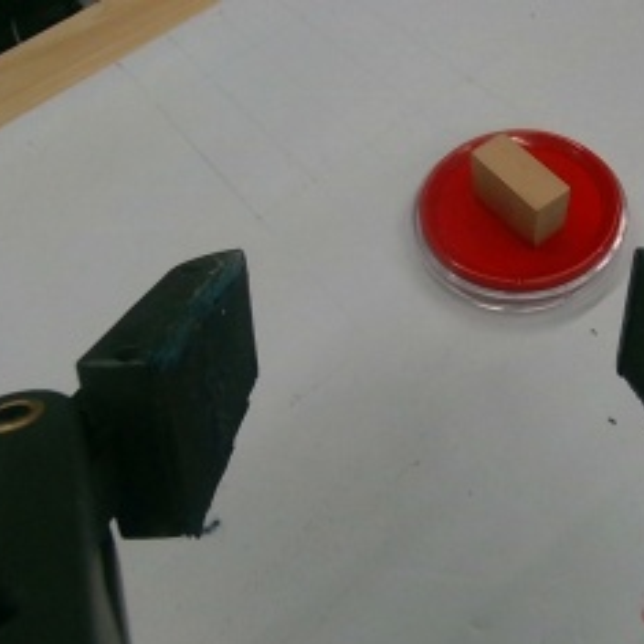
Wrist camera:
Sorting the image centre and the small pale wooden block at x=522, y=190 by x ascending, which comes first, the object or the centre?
the centre
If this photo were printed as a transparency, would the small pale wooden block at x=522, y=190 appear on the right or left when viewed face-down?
left
